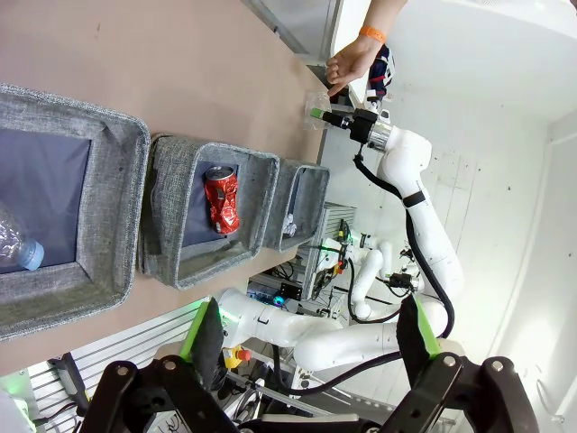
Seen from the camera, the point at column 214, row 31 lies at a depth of 18.9 in.
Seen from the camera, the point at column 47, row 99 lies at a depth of 8.3 in.
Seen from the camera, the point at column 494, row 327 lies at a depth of 122.7 in.
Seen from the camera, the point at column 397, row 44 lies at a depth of 95.5 in.
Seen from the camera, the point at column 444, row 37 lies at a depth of 78.8 in.
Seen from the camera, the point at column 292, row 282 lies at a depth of 87.6 in.
